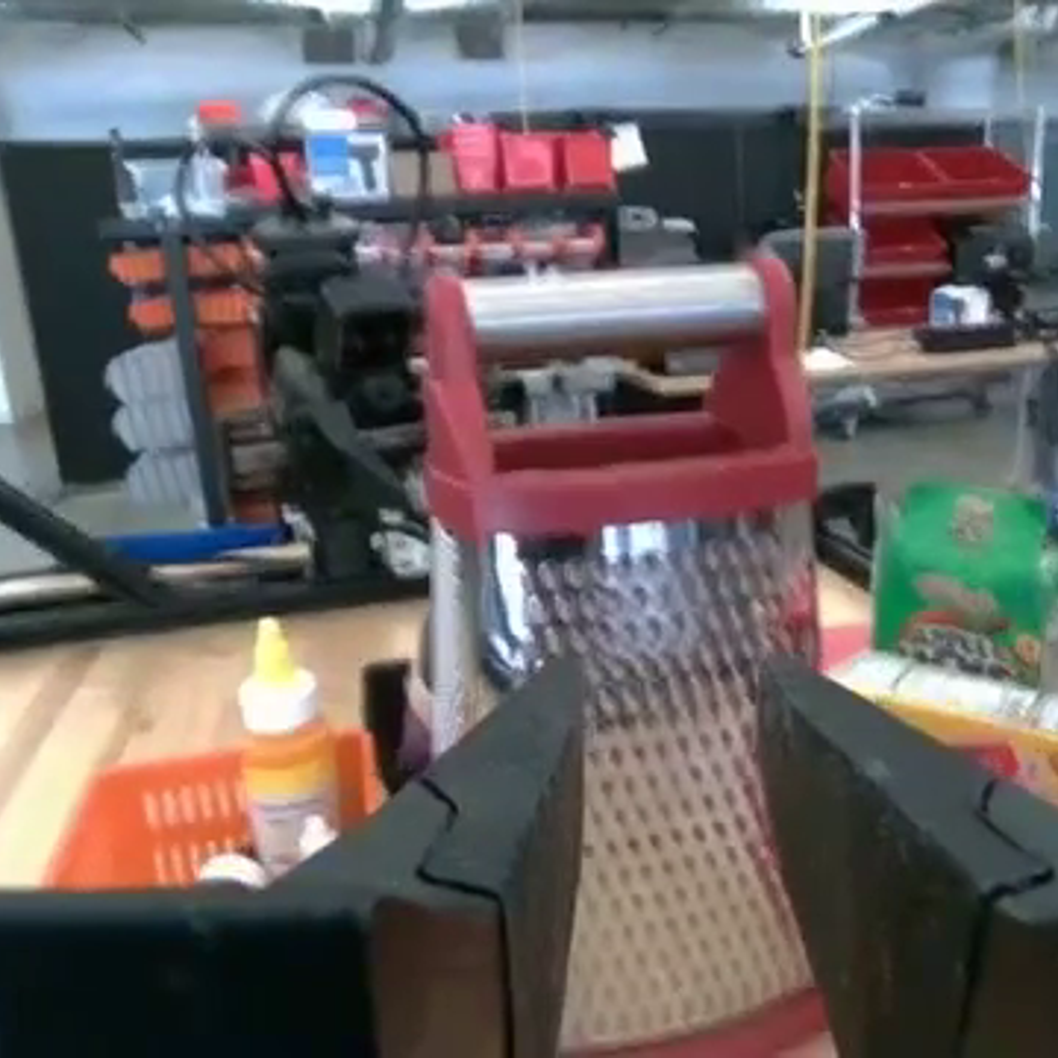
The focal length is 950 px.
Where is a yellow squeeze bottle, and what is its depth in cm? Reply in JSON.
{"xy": [286, 730], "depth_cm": 35.3}
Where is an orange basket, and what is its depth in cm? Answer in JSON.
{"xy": [163, 818], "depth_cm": 39.0}
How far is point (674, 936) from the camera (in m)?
0.292
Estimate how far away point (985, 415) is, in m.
4.422
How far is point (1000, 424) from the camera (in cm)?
421.8
